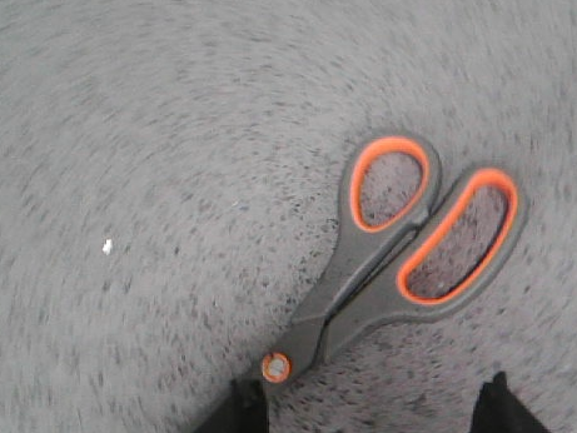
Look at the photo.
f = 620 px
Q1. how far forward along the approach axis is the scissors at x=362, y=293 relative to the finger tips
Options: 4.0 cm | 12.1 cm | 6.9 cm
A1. 12.1 cm

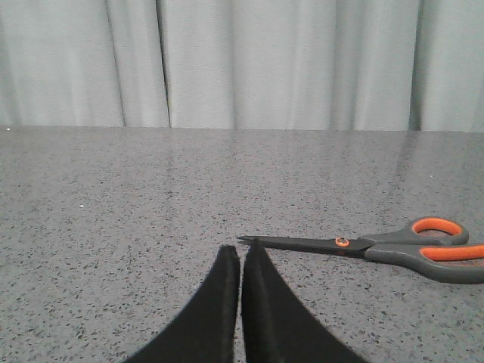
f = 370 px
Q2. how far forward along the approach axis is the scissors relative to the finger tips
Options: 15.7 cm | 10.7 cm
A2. 15.7 cm

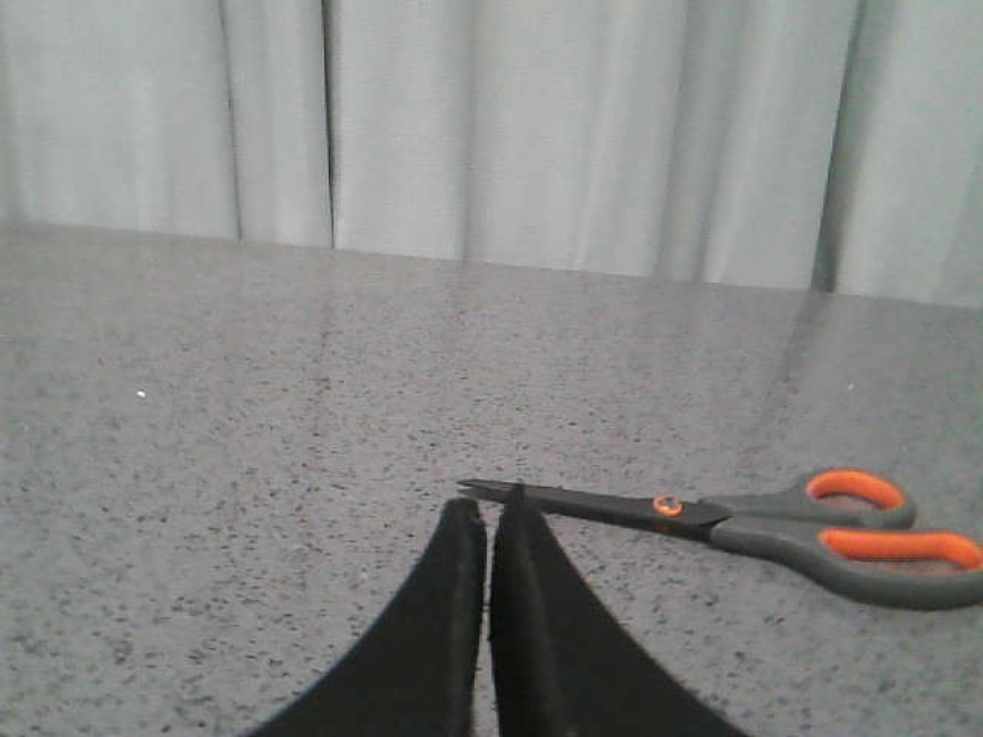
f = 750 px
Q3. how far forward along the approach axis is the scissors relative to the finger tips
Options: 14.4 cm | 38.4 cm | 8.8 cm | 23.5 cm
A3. 14.4 cm

